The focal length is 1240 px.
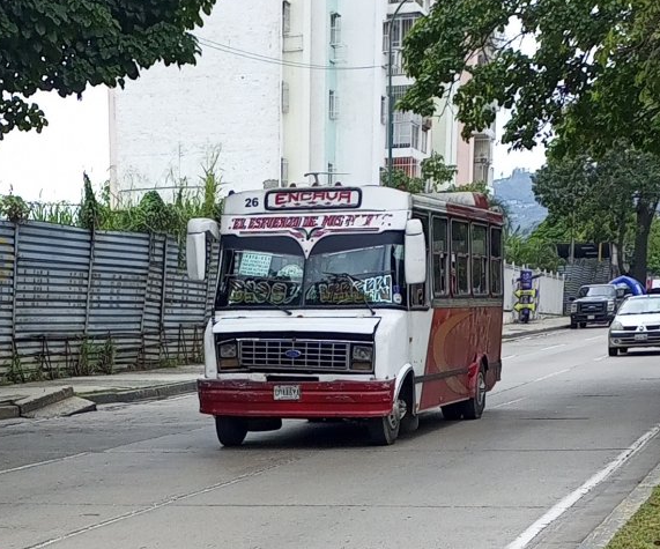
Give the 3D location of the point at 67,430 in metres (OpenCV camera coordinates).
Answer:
(-3.51, 2.09, 16.58)

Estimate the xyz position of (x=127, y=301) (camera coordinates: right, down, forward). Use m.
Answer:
(-4.27, 0.56, 26.11)

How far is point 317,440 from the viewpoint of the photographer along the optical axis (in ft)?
48.7

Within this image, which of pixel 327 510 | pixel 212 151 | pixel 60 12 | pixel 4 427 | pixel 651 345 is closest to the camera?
pixel 327 510

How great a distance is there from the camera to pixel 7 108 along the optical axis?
1537cm

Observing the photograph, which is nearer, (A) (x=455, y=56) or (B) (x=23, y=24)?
(B) (x=23, y=24)

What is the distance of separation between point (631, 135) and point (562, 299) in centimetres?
5602

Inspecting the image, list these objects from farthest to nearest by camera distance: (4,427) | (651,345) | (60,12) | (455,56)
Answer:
(651,345), (455,56), (4,427), (60,12)

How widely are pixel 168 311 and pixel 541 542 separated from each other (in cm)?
2020

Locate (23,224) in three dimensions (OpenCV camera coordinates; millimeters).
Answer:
(-5576, -905, 22539)

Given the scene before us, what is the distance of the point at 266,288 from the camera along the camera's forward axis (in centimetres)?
1406

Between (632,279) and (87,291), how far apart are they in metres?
49.7

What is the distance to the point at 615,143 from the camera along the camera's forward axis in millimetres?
22758

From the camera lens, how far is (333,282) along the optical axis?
45.3 ft

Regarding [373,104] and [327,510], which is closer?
[327,510]

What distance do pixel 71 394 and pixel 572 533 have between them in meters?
12.8

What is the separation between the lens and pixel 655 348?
3446 centimetres

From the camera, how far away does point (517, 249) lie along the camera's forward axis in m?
71.7

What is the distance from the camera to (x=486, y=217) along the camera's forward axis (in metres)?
17.5

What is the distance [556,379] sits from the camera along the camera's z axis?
81.4 ft

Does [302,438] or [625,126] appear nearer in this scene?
[302,438]

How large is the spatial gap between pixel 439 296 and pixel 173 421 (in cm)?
475

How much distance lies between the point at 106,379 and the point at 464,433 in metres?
10.2
